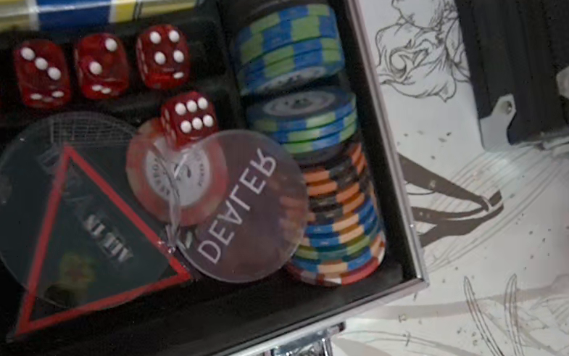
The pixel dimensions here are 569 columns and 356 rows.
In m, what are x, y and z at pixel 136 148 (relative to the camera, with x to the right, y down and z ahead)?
(-0.051, -0.009, 0.164)

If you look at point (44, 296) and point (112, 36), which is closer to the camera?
point (44, 296)

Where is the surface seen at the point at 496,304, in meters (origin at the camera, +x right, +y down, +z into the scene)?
(0.102, 0.060, 0.244)

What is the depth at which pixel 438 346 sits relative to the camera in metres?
0.23

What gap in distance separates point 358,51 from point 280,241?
0.07 m

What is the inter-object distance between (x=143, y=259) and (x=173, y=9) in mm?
87

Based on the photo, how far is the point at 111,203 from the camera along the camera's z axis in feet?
0.51

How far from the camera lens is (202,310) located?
0.528ft

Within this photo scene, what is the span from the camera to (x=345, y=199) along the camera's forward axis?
178 mm

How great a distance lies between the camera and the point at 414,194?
23.7 cm

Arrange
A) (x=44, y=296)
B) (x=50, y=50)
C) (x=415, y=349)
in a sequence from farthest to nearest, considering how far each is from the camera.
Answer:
(x=415, y=349) → (x=50, y=50) → (x=44, y=296)

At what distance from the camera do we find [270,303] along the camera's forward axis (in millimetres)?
166

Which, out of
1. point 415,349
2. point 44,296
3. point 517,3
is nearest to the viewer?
point 44,296

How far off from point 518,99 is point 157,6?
0.538 ft

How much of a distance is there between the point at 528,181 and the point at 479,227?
4.1 centimetres

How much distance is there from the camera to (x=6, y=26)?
0.516 feet

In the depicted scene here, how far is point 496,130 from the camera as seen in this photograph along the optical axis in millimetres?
254

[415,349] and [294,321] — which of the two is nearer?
[294,321]

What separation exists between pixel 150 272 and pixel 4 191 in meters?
0.05

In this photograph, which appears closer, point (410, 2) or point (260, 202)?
point (260, 202)

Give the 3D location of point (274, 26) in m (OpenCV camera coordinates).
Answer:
(-0.005, -0.047, 0.178)

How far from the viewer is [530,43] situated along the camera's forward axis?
0.784ft

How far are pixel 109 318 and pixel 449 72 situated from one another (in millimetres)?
197
